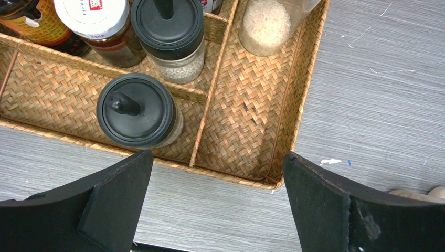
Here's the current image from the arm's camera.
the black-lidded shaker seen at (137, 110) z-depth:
0.17 metres.
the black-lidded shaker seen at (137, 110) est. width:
0.06 metres.
